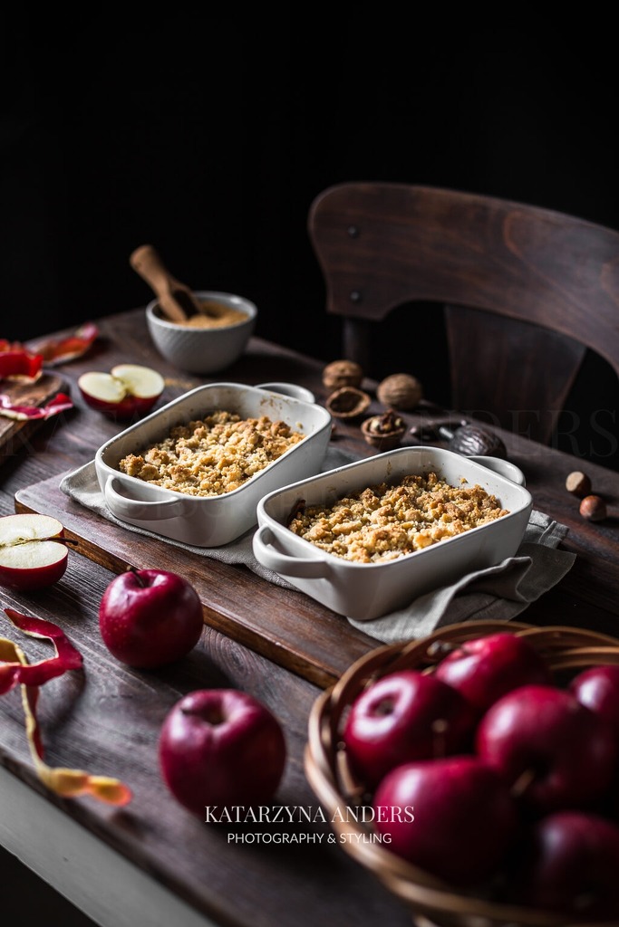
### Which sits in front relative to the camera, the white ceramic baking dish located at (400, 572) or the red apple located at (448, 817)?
Looks like the red apple.

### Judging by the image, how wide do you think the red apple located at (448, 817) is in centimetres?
About 8 centimeters.

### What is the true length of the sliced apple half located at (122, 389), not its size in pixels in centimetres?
It measures roughly 8 centimeters.

